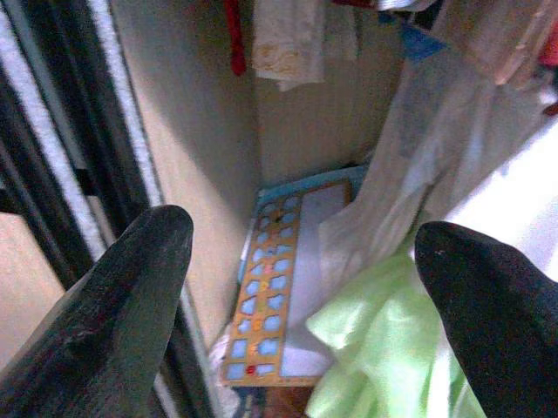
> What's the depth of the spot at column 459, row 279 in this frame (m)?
Approx. 0.079 m.
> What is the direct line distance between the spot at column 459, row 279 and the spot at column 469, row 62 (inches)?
Approx. 7.7 in.
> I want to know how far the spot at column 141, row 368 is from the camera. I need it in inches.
Approx. 2.7 in.
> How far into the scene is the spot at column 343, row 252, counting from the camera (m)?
Approx. 0.560 m.
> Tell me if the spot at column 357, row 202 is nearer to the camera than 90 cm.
Yes.
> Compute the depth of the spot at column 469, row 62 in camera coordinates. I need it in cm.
Approx. 22.1 cm.
